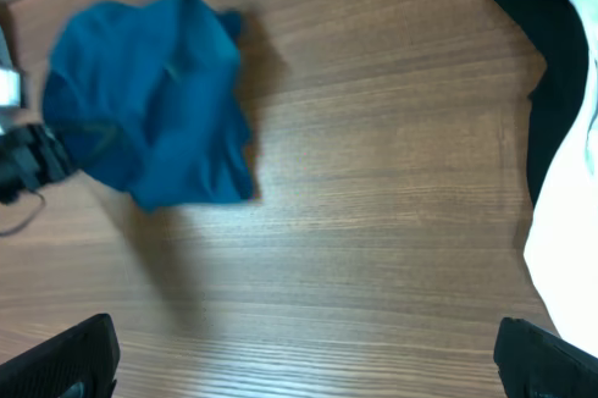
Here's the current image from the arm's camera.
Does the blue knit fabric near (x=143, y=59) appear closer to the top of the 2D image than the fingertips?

yes

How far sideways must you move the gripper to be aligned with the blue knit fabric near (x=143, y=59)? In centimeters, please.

left 18.1 cm

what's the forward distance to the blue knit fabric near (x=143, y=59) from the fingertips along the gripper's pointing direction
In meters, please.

0.358 m

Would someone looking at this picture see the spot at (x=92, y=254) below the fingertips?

no

